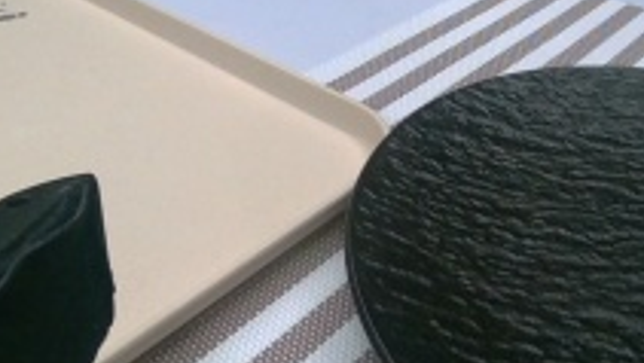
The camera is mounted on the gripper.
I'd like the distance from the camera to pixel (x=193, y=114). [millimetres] roughly 291 millimetres
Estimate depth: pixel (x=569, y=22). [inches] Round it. roughly 14 inches
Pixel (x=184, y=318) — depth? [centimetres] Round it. roughly 19 centimetres
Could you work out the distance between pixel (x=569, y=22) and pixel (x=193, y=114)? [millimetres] roughly 212 millimetres
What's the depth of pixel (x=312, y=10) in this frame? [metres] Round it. roughly 0.38 metres
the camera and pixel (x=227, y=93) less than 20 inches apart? yes
